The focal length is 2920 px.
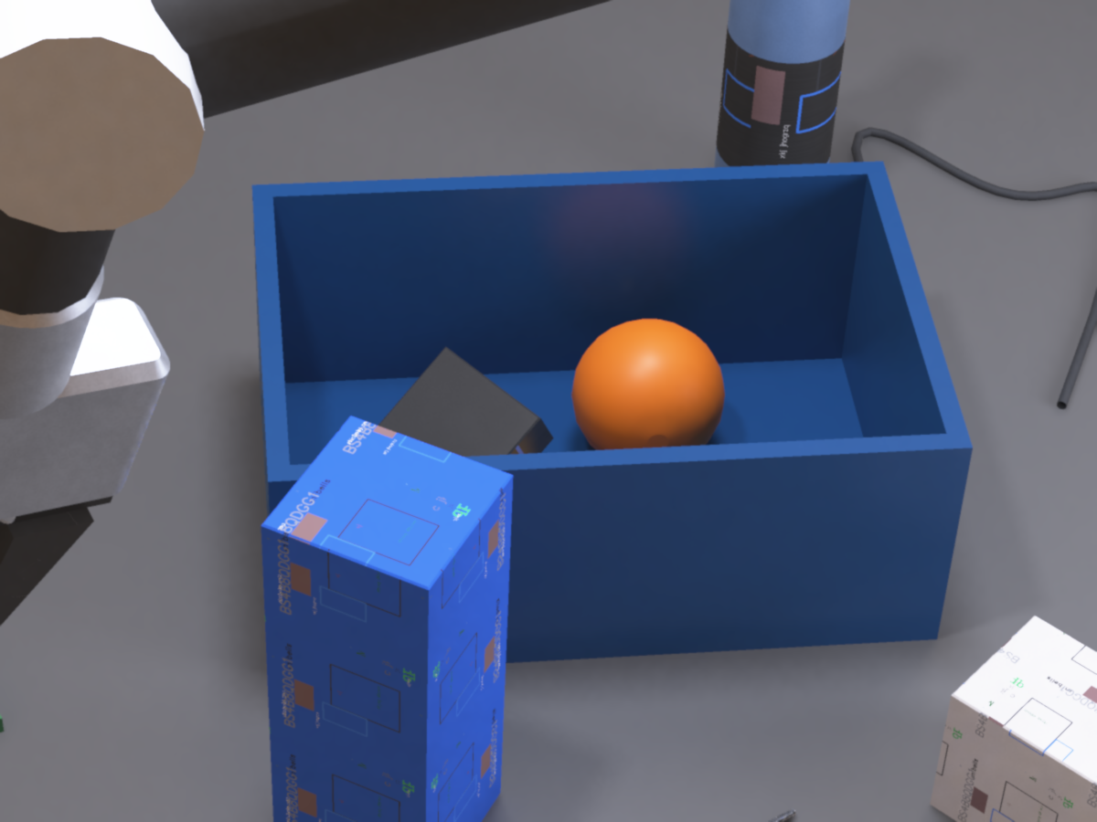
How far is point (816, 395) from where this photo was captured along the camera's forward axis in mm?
1443

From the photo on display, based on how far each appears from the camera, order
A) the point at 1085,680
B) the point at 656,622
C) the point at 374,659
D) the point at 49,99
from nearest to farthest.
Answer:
the point at 49,99
the point at 374,659
the point at 1085,680
the point at 656,622

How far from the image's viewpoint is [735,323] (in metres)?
1.440

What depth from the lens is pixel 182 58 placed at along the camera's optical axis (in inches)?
26.99

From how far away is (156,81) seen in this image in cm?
67.7

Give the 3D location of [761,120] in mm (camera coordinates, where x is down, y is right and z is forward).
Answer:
(-148, 108, 1483)

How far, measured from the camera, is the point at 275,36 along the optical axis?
0.692 meters

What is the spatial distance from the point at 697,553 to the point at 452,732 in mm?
166

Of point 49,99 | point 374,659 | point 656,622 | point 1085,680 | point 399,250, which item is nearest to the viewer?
point 49,99

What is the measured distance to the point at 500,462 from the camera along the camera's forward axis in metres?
1.229

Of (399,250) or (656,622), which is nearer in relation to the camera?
(656,622)

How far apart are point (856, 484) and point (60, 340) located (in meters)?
0.563

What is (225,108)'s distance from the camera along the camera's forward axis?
70.8 cm

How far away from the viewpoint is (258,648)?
1.308m

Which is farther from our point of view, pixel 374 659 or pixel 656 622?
pixel 656 622

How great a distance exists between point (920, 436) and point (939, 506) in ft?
0.122

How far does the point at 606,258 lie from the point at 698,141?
0.215 m

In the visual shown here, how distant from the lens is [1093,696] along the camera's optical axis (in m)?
1.209

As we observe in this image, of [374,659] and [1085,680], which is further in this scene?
[1085,680]

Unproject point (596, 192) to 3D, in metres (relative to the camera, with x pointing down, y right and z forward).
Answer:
(-0.103, 0.023, 1.374)

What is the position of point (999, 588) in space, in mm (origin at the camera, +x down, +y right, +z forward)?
(82, 209, 1353)

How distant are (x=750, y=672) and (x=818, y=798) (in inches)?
3.02

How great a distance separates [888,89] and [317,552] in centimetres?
65.5
